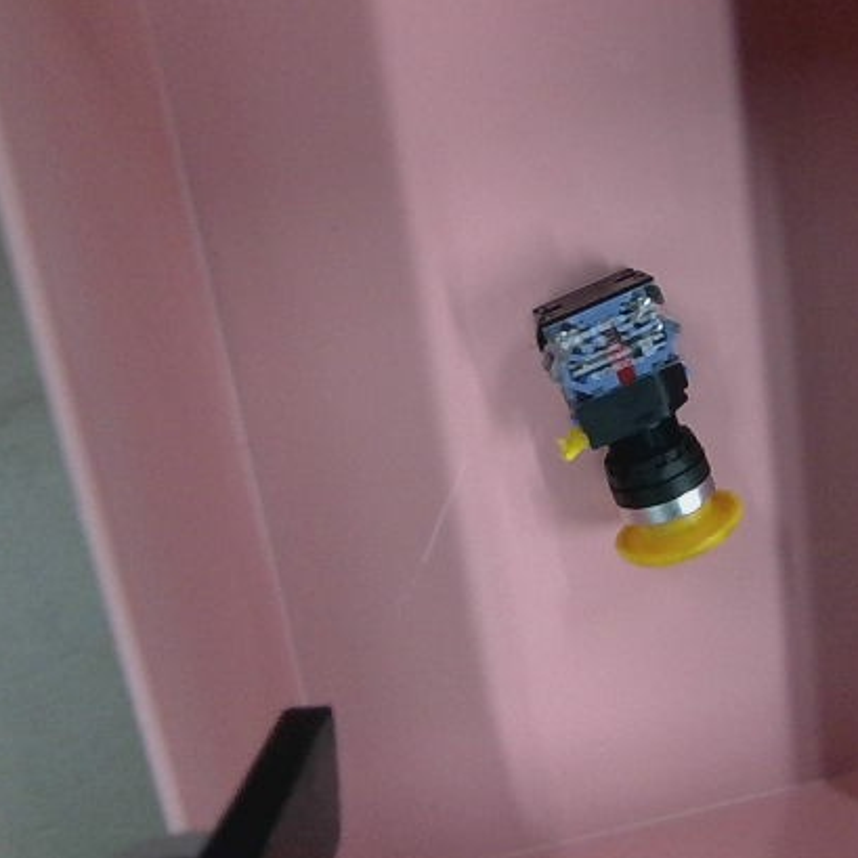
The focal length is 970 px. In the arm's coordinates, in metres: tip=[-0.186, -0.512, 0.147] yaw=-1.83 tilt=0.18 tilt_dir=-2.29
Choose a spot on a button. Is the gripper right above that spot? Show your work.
Button: pixel (632, 420)
Where the gripper would land: (521, 483)
Gap right in the image ≈ 0.028 m
Gap up in the image ≈ 0.024 m
Image right, in the arm's axes = (cos(yaw), sin(yaw)) = (cos(-1.83), sin(-1.83)) = (-0.256, -0.967)
Image up, in the arm's axes = (-sin(yaw), cos(yaw)) = (0.967, -0.256)
Move = gap right × image right + gap up × image up = 0.028 × (-0.256, -0.967) + 0.024 × (0.967, -0.256) = (0.016, -0.033) m
Target = tip + move = (-0.186, -0.512) + (0.016, -0.033) = (-0.170, -0.545) m
Length of the move = √(0.016² + (-0.033)²) = 0.037 m
Lined up (within 0.02 m)? 0.037 ≥ 0.02, so no
